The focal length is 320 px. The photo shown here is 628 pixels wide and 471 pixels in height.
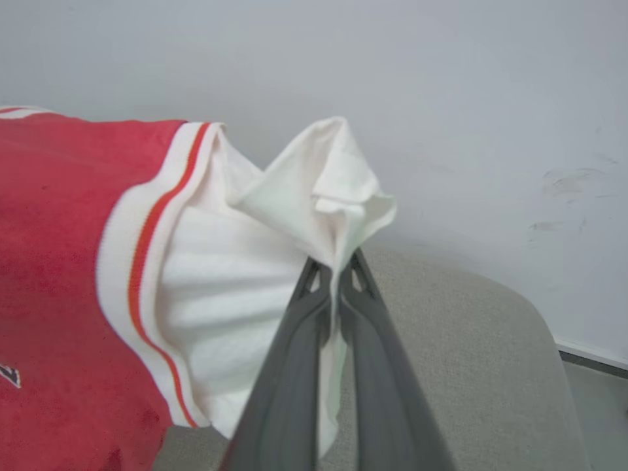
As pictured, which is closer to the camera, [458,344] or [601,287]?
[458,344]

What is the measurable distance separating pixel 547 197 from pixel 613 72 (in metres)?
0.192

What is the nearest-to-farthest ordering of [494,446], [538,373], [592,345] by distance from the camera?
1. [494,446]
2. [538,373]
3. [592,345]

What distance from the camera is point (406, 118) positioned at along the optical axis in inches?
18.34

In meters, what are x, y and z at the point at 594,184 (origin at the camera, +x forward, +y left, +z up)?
(0.452, -0.427, 0.078)

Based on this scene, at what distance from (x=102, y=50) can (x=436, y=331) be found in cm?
66.6

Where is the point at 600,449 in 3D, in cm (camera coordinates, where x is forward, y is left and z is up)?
(63.7, -62.8, -47.2)

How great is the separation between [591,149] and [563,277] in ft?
0.915

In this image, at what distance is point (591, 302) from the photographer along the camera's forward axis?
0.614m

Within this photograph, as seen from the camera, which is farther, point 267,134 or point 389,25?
point 267,134

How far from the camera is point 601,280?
56.9cm

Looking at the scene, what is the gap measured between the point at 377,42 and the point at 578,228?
0.452 metres

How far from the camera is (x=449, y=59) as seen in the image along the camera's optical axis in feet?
1.312

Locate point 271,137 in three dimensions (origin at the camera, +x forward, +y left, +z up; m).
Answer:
(0.551, 0.072, 0.168)

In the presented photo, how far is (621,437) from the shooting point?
654mm

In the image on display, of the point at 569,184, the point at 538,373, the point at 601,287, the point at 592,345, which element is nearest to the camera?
the point at 538,373

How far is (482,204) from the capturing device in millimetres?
529

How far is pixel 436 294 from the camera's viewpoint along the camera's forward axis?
0.417 m

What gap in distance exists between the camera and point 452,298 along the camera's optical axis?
0.418m

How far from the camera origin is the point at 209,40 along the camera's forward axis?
1.536 feet

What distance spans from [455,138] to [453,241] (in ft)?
0.698

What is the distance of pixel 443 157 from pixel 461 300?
0.223 metres

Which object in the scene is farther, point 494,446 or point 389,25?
point 389,25
